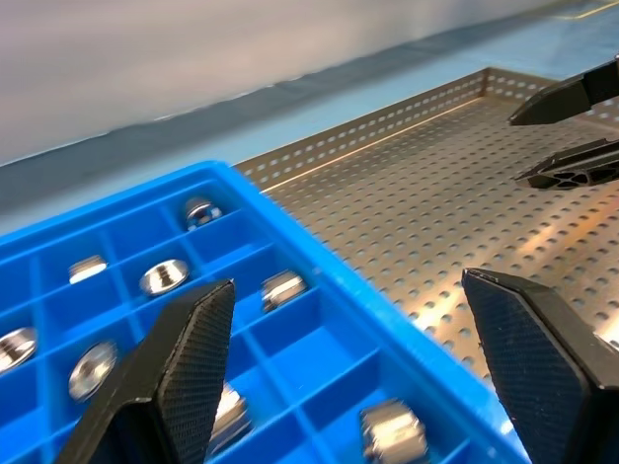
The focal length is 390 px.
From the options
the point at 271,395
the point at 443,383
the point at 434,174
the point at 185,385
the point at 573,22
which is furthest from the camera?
the point at 573,22

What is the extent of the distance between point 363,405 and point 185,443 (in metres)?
0.15

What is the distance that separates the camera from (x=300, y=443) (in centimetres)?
18.8

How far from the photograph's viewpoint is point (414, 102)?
477mm

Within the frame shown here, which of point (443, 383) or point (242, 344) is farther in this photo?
point (242, 344)

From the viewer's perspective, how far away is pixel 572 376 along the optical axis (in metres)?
0.06

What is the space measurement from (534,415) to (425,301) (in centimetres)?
19.7

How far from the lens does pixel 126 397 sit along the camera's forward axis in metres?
0.06

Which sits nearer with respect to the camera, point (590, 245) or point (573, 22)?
point (590, 245)

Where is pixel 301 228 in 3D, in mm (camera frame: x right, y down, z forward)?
(-5, -2, 252)

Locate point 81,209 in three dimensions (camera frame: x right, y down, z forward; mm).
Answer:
(-176, -17, 297)

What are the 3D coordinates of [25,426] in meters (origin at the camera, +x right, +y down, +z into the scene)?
(-0.157, 0.108, 0.213)

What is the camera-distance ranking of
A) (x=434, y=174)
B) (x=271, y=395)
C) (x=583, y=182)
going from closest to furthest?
1. (x=271, y=395)
2. (x=583, y=182)
3. (x=434, y=174)

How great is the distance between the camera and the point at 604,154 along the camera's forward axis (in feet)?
0.77

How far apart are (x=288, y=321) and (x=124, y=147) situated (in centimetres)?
40.1

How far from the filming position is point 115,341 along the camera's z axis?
0.22 meters

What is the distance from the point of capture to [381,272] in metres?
0.29

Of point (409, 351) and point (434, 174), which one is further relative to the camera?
point (434, 174)

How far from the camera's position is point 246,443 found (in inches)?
6.47

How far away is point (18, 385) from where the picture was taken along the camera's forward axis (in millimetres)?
208

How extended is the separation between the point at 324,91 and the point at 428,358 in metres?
0.54

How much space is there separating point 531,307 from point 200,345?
6.7 cm

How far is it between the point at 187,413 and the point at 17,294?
10.99 inches
